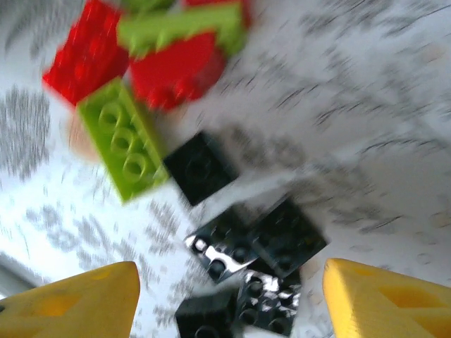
(1) From the camera's perspective, is 'to the left of the small black plastic brick near (199,167)' a wrong description of where the long lime brick near (125,139) is?
Solution: no
(2) Panning a tight window horizontally from the small black plastic brick near (199,167) toward the long lime brick near (125,139): is that a pan to the right or left?
Solution: left
